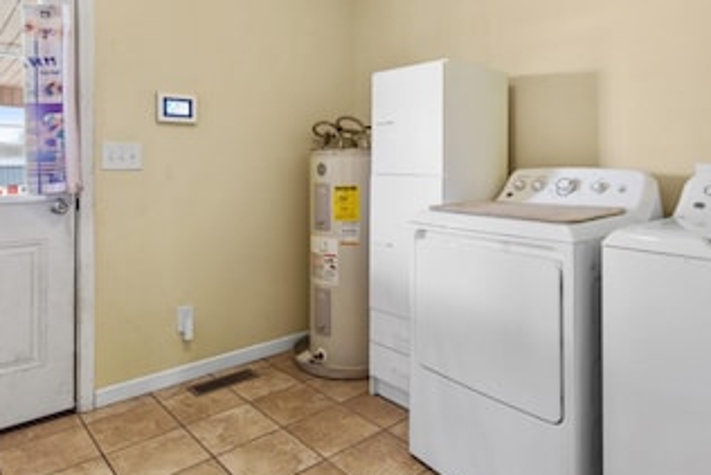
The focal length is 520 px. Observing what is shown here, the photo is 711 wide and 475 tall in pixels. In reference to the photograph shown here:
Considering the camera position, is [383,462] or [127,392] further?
[127,392]

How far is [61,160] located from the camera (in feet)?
7.29

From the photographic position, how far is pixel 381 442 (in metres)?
2.22

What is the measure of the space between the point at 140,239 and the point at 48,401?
2.48ft

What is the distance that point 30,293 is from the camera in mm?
2310

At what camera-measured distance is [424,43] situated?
2734 millimetres

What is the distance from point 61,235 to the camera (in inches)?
92.2

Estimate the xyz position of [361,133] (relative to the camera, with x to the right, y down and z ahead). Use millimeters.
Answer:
(42, -643, 3029)

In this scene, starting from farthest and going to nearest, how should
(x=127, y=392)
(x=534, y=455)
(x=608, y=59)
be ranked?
(x=127, y=392) > (x=608, y=59) > (x=534, y=455)

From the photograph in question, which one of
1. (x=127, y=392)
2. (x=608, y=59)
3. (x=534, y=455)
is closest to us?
(x=534, y=455)

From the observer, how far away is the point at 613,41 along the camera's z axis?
6.47 ft

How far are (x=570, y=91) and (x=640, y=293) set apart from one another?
1.14 metres

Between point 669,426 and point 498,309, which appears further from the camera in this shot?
point 498,309

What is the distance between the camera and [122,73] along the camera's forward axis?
7.73 feet

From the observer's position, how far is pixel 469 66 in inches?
85.5

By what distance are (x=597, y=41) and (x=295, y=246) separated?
6.45 ft

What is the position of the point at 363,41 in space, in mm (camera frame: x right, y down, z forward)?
(57, -1264, 3130)

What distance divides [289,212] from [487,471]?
5.84ft

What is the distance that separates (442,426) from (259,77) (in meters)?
1.97

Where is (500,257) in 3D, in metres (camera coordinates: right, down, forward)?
(0.47, 0.05, 1.65)

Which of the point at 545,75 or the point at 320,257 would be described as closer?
the point at 545,75

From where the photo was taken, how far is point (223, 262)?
113 inches

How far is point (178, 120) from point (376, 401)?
5.45 ft
